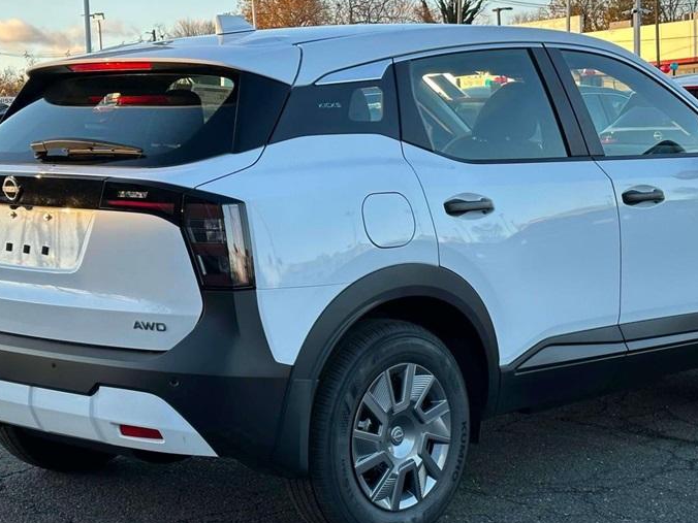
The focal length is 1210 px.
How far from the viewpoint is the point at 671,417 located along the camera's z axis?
5.86m

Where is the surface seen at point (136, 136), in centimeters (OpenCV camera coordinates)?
(-68, -40, 392)

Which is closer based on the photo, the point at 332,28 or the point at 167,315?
the point at 167,315

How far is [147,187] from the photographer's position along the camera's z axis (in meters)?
3.68

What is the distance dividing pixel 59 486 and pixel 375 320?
1680 millimetres

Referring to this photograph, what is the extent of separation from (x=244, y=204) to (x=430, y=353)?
0.91 m

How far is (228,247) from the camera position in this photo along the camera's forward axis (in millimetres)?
3600

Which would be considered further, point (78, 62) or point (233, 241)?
point (78, 62)

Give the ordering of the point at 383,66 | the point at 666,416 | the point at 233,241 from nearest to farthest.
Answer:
the point at 233,241
the point at 383,66
the point at 666,416

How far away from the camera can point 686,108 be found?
5.34 metres

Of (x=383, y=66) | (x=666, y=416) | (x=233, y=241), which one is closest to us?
(x=233, y=241)

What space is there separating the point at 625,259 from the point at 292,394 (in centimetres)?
170

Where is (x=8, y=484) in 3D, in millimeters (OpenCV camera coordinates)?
(-1380, 905, 4932)

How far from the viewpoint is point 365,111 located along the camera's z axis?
4130 mm

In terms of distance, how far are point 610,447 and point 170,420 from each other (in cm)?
242

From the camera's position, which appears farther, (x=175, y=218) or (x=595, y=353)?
(x=595, y=353)

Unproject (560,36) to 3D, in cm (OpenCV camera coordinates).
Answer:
(87, -93, 500)

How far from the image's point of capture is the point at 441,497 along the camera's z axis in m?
4.21

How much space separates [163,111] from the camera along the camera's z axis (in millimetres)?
3970

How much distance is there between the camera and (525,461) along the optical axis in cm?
513

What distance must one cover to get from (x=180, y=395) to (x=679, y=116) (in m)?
2.78

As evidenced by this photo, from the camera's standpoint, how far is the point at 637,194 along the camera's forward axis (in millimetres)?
4811

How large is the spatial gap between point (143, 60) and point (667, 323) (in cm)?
241
